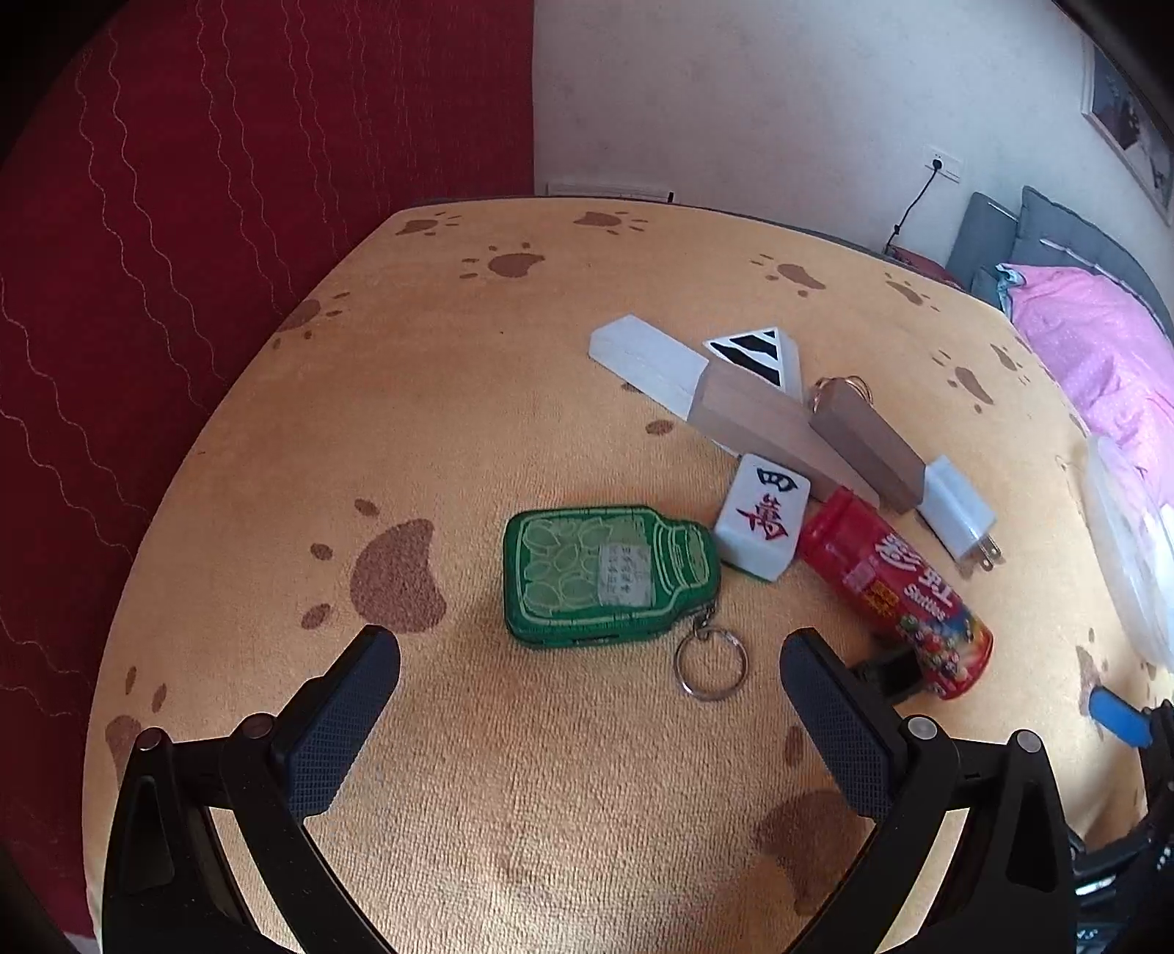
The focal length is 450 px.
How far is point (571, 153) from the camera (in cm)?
112.5
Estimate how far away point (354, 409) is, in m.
0.195
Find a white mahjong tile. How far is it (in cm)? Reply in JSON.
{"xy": [763, 525], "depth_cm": 14.3}
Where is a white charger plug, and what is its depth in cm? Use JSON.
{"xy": [962, 514], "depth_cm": 14.9}
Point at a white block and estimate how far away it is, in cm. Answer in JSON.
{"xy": [646, 357], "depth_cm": 19.9}
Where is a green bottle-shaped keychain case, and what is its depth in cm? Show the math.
Location: (608, 577)
Edges: (504, 581), (719, 568)
Apparent span = sqrt((719 - 504)**2 + (581 - 568)**2) = 215 px
Actual span ~ 6.5 cm
Depth = focal length * actual span / apparent span = 450 * 6.5 / 215 = 13.6 cm
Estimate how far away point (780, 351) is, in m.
0.180
